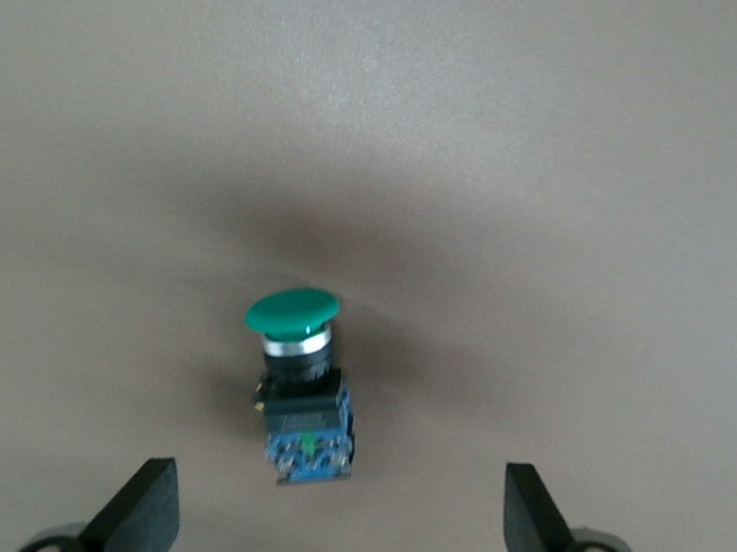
Question: Give me the range from the camera to the spot at (179, 343). Tell me briefly.
Answer: I'd estimate 255 mm.

Question: Of the spot at (398, 467) and the spot at (573, 16), which sits deeper in the scene? Tell me briefly.
Answer: That would be the spot at (398, 467).

Question: which one closer to camera, the spot at (306, 500) or the spot at (433, 42)? Tell me briefly.
Answer: The spot at (433, 42) is the nearer one.

